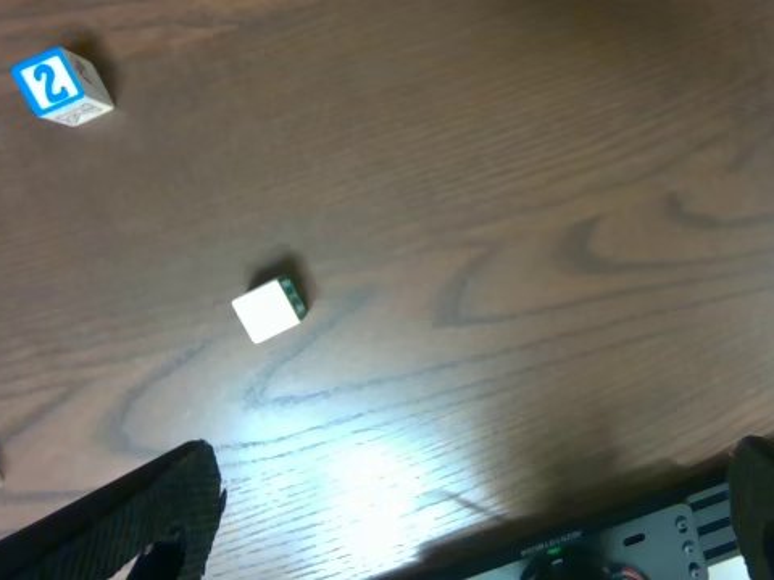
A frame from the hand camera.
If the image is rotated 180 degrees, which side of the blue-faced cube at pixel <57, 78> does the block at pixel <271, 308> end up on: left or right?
left
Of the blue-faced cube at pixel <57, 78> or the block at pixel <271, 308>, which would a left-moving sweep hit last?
the blue-faced cube
